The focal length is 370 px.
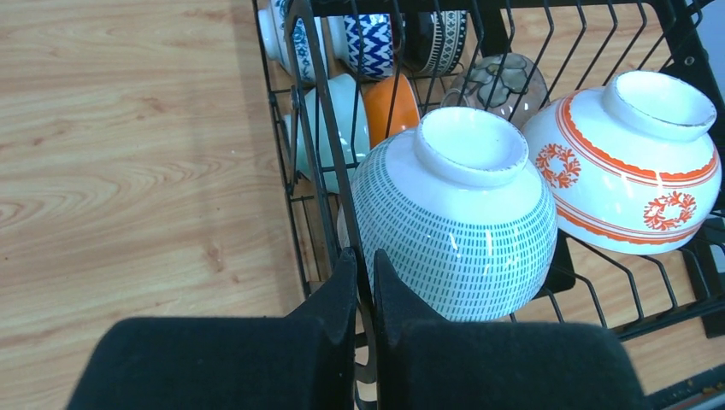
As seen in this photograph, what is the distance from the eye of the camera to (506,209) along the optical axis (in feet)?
0.49

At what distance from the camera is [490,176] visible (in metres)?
0.14

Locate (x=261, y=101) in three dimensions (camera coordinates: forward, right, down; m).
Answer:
(0.427, -0.125, -0.125)

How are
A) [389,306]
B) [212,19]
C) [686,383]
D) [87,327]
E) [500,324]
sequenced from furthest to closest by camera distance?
1. [686,383]
2. [212,19]
3. [87,327]
4. [389,306]
5. [500,324]

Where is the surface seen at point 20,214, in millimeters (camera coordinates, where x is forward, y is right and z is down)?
(352, -336, 6)

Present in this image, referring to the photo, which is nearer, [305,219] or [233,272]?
[233,272]

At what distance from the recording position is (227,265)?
1.258 ft

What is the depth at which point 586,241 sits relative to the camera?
0.20 metres

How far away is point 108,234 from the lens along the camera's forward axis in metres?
0.36

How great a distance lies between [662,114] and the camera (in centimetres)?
18.3

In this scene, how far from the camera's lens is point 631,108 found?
0.18 meters

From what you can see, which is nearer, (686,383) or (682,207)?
(682,207)

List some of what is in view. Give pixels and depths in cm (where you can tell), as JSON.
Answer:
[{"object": "pale green bowl", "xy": [350, 115]}, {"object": "orange bowl", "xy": [392, 106]}, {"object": "green-striped bowl", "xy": [462, 222], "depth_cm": 14.5}]

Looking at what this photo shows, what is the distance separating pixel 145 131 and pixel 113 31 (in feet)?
0.41

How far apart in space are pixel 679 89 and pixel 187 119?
1.386ft

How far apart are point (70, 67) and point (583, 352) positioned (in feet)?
1.70

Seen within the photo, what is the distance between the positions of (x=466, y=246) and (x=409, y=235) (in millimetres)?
23

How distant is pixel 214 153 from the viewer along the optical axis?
0.40 metres
